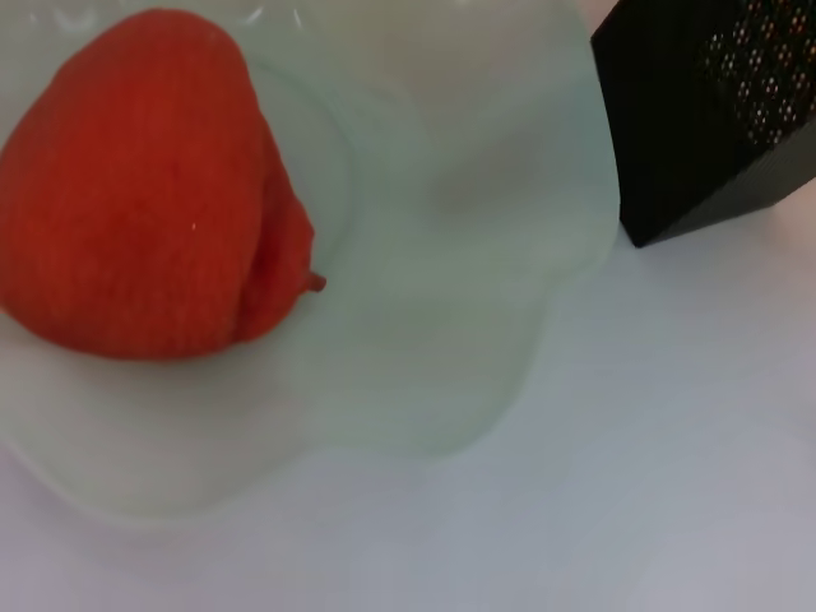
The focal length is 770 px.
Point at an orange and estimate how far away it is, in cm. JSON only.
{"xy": [140, 191], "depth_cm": 16.2}
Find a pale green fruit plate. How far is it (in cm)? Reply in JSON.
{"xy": [497, 242], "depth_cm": 22.4}
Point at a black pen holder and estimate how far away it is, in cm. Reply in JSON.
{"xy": [701, 115], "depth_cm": 23.9}
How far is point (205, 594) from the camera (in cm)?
19.9
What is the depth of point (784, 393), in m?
0.278
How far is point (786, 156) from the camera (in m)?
0.237
